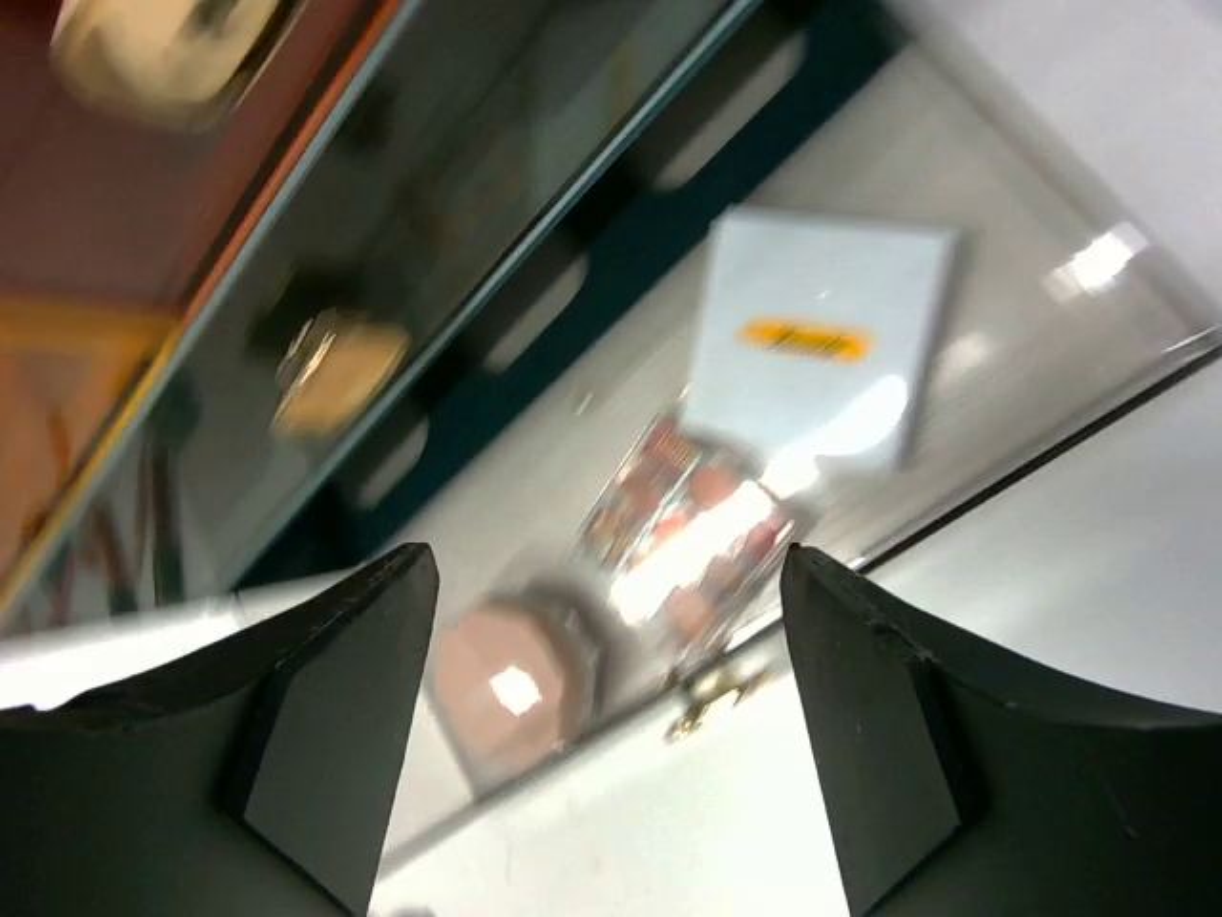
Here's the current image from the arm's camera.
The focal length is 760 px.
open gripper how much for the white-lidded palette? ~80 mm
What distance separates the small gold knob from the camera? ~280 mm
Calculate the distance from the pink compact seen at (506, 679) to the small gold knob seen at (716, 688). ~81 mm
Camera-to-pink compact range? ~291 mm
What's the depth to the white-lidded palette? ~255 mm
